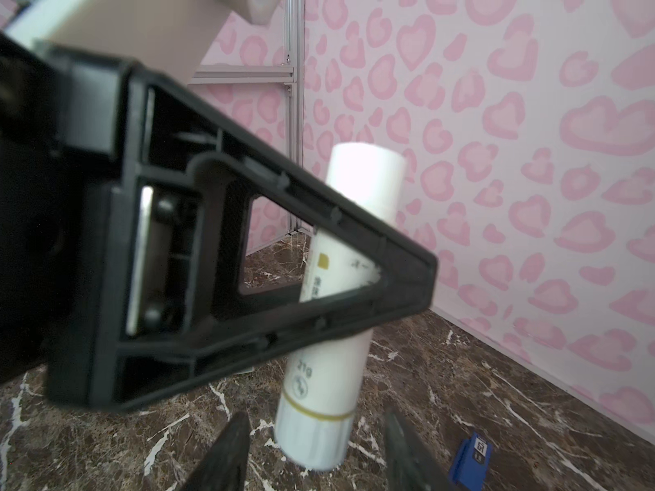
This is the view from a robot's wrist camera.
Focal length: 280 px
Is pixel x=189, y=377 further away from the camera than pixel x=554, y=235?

No

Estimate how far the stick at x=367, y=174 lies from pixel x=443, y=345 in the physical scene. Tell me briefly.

Estimated: 0.534 m.

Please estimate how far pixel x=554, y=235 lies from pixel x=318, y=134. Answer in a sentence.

That's roughly 0.533 m.

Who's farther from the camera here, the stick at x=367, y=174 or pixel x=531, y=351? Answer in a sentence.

Pixel x=531, y=351 is further.

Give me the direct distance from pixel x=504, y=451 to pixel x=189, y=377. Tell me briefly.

~0.496 m

